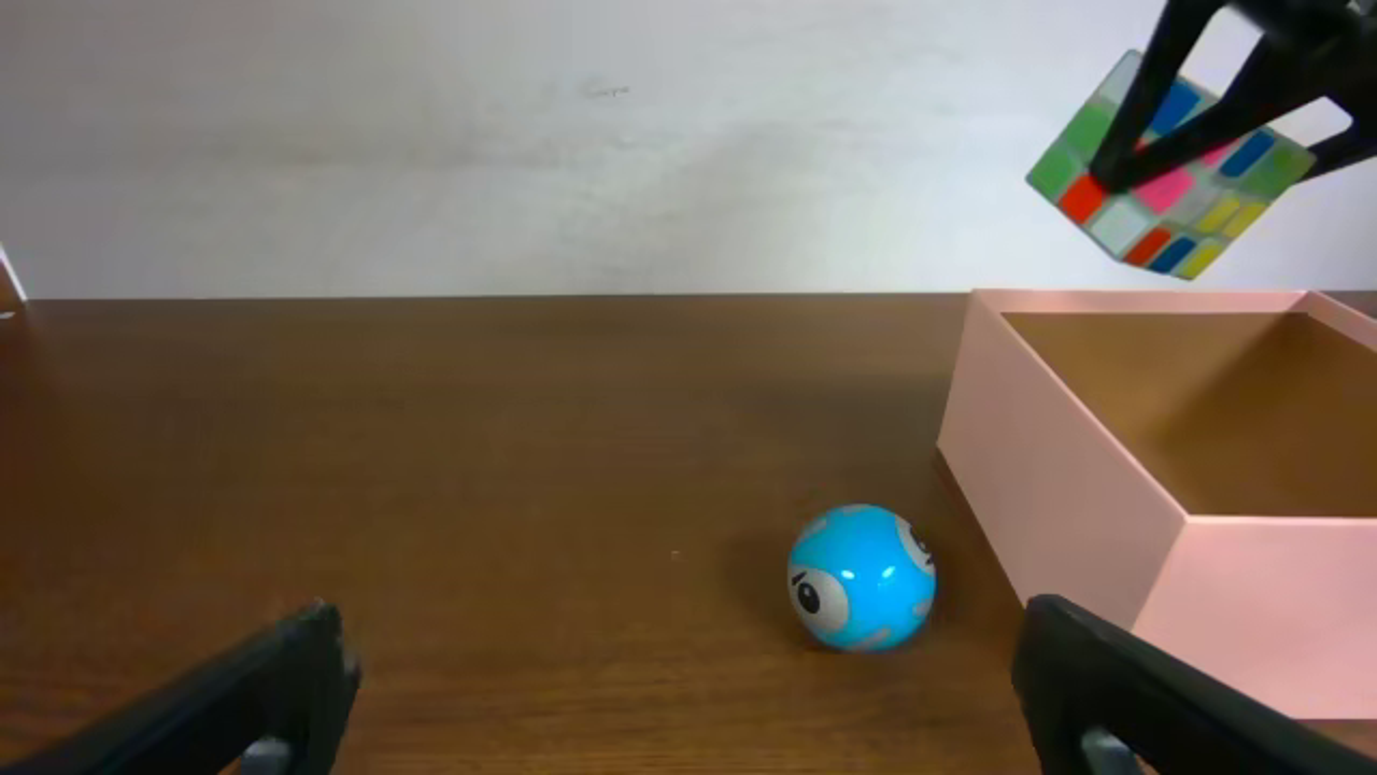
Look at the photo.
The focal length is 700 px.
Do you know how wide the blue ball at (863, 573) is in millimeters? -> 56 millimetres
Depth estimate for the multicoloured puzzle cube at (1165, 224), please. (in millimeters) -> 251 millimetres
